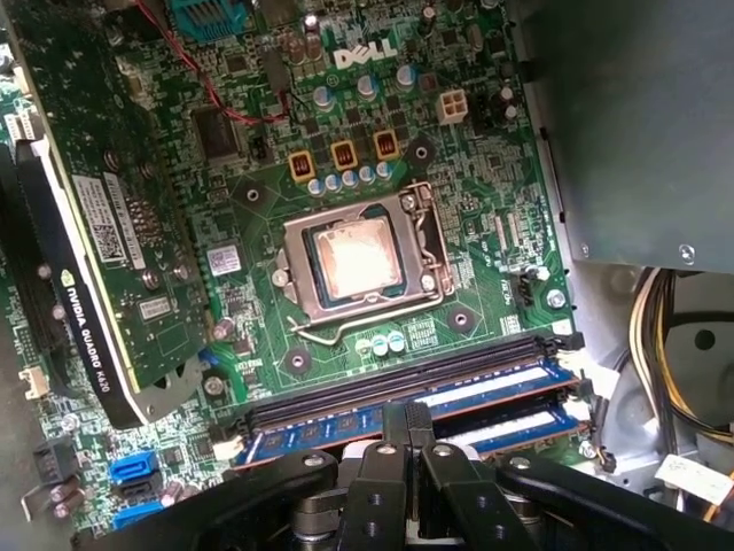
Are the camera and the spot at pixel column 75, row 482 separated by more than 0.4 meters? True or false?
False.
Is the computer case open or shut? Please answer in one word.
Open.
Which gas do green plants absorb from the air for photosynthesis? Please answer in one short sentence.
Green plants absorb carbon dioxide for photosynthesis.
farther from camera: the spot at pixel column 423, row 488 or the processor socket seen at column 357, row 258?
The processor socket seen at column 357, row 258.
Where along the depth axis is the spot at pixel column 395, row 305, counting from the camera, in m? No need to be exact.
0.20 meters.
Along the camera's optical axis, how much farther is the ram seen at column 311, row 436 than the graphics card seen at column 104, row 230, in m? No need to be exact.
0.05 meters.
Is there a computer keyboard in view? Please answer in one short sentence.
No, there is no computer keyboard in view.
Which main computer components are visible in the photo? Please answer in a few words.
Motherboard, processor, memory modules, graphics card and cables.
